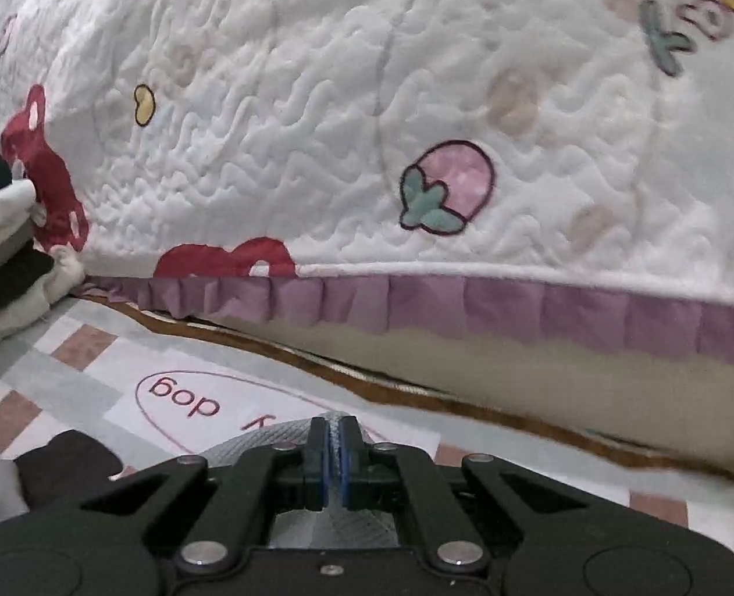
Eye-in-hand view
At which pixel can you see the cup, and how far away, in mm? I don't see the cup anywhere in the frame.
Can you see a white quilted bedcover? Yep.
